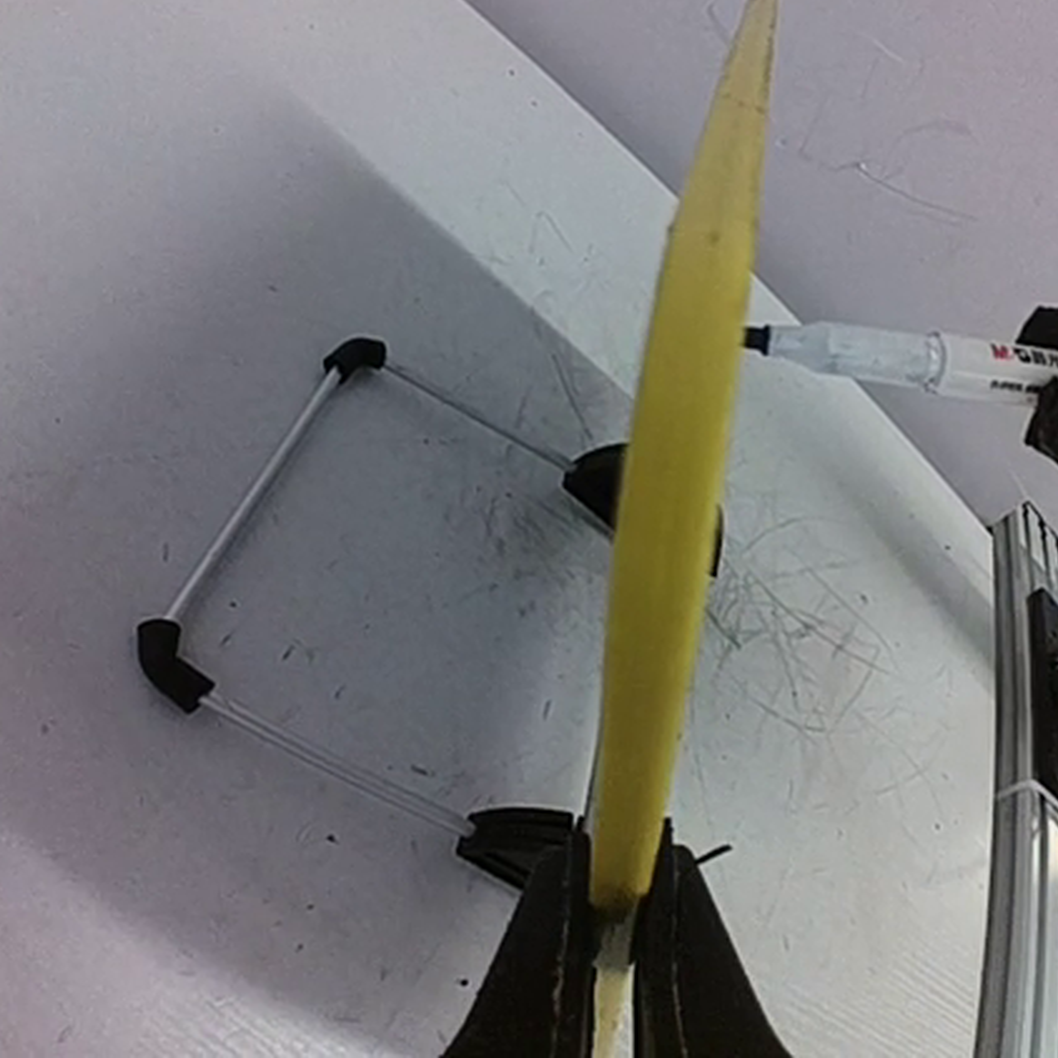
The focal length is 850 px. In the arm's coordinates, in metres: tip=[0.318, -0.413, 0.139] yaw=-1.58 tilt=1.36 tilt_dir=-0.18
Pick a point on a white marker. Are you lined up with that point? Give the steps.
White marker: at (953, 367)
Going straight down, the gripper lands at: (277, 992)
Gap right in the image ≈ 0.027 m
Gap up in the image ≈ 0.070 m
Image right, in the arm's axes = (cos(yaw), sin(yaw)) = (cos(-1.58), sin(-1.58)) = (-0.009, -1.000)
Image up, in the arm's axes = (-sin(yaw), cos(yaw)) = (1.000, -0.009)
Move = gap right × image right + gap up × image up = 0.027 × (-0.009, -1.000) + 0.070 × (1.000, -0.009) = (0.070, -0.028) m
Target = tip + move = (0.318, -0.413) + (0.070, -0.028) = (0.388, -0.441) m
Distance to move = √(0.070² + (-0.028)²) = 0.075 m
Lined up (within 0.02 m)? 0.075 ≥ 0.02, so no
